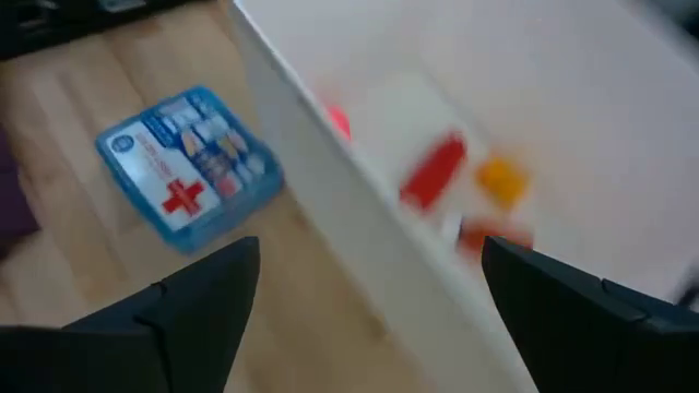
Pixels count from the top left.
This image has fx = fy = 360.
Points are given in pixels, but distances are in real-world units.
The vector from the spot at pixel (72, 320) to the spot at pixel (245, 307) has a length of 34.2 cm.
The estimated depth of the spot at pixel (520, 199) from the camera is 42.9 cm.
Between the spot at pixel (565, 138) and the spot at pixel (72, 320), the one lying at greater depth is the spot at pixel (565, 138).
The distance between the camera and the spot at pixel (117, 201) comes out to 38.4 cm.
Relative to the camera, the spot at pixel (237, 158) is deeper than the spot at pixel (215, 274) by 29.2 cm.
